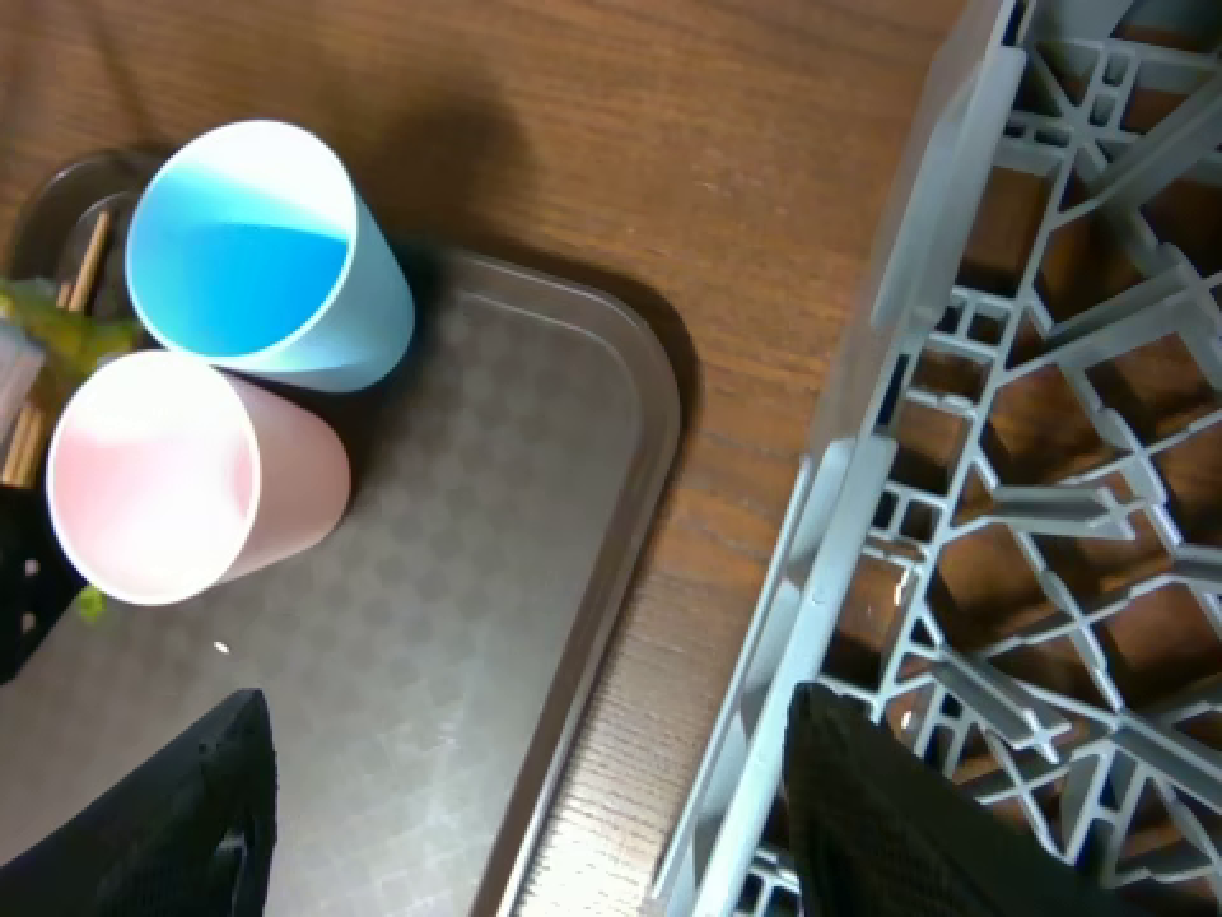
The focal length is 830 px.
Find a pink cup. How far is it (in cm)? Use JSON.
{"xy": [197, 469], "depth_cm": 28.7}
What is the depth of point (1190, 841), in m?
0.238
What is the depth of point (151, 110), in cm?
36.2
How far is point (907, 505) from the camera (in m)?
0.264
